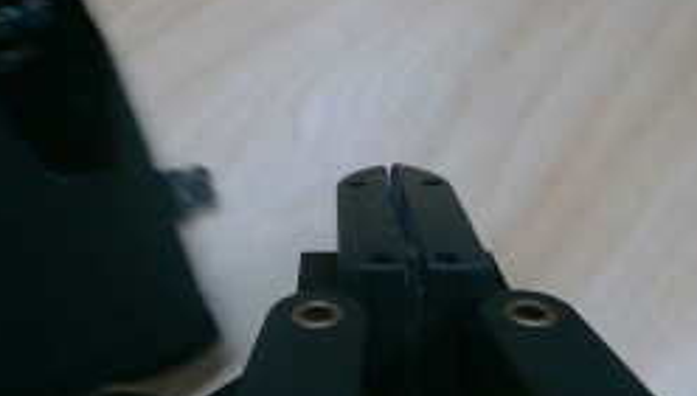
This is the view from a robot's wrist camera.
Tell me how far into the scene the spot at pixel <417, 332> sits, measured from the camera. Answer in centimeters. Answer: Approx. 8.6 centimeters
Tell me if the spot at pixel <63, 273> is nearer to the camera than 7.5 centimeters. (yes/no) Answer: No
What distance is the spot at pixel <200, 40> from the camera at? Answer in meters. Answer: Approx. 0.177 meters
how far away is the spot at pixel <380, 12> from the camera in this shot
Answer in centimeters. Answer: Approx. 18.3 centimeters
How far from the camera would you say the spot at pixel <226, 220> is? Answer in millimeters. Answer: Approx. 152 millimeters
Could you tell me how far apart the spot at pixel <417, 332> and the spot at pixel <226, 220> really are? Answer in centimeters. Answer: Approx. 7.8 centimeters
